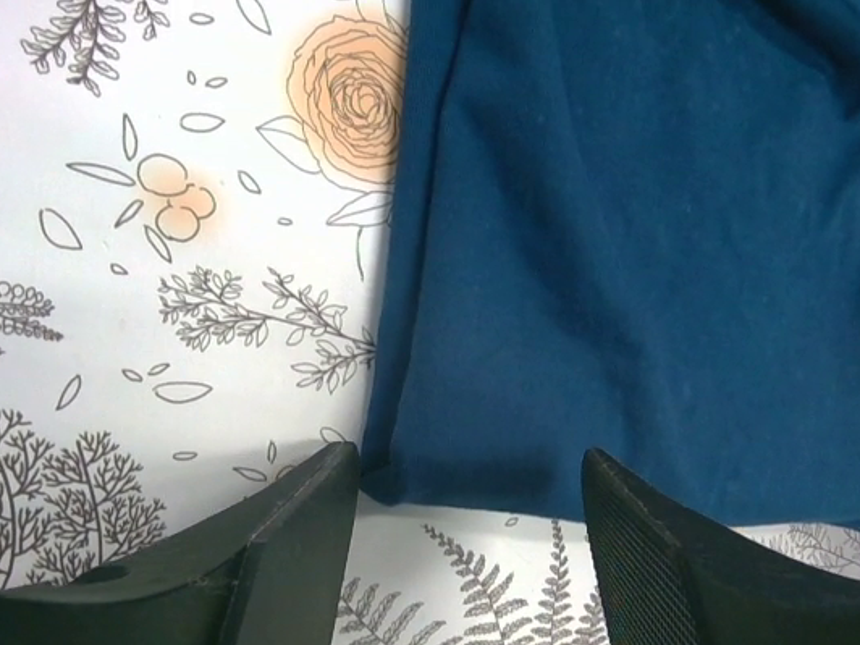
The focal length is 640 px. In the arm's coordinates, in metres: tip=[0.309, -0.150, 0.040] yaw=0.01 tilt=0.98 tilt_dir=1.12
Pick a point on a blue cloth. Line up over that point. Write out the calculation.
Blue cloth: pixel (653, 185)
Going straight down, the gripper lands at: (457, 459)
Gap right in the image ≈ 0.070 m
Gap up in the image ≈ 0.076 m
Image right, in the arm's axes = (cos(yaw), sin(yaw)) = (cos(0.01), sin(0.01)) = (1.000, 0.010)
Image up, in the arm's axes = (-sin(yaw), cos(yaw)) = (-0.010, 1.000)
Move = gap right × image right + gap up × image up = 0.070 × (1.000, 0.010) + 0.076 × (-0.010, 1.000) = (0.069, 0.077) m
Goal = tip + move = (0.309, -0.150) + (0.069, 0.077) = (0.378, -0.073) m
Distance to move = √(0.069² + 0.077²) = 0.103 m
Lined up before the move (within 0.02 m)? 0.103 ≥ 0.02, so no
